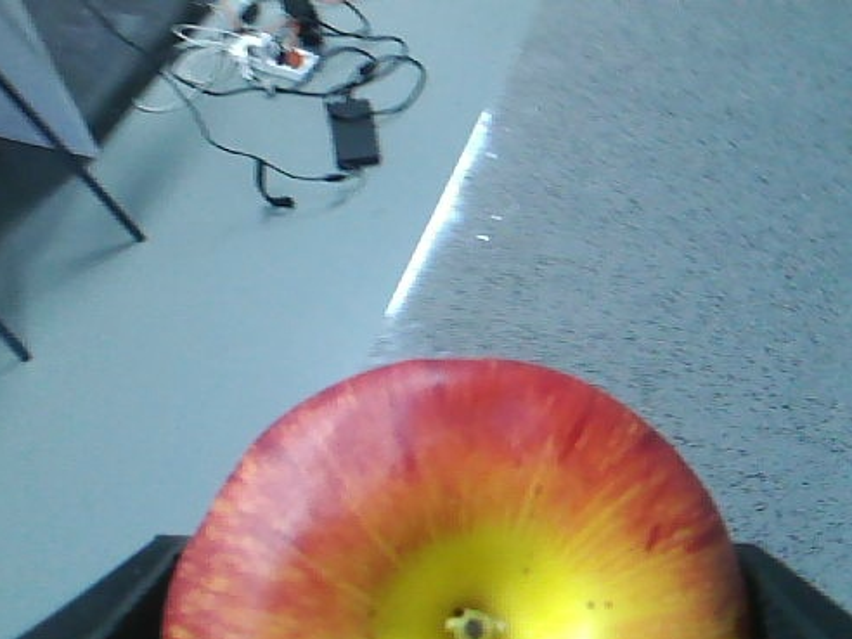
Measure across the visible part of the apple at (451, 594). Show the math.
Real size: about 6.6 cm
Opposite edges: (170, 594), (743, 594)
Apparent size = 743 - 170 = 573 px
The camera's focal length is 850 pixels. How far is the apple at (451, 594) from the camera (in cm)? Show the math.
Depth = focal length * real size / apparent size = 850 * 6.6 / 573 = 9.8 cm
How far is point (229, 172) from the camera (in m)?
1.951
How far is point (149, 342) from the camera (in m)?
1.683
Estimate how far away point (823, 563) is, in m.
0.466
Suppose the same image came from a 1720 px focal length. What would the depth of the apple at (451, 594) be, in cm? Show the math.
Depth = focal length * real size / apparent size = 1720 * 6.6 / 573 = 19.8 cm
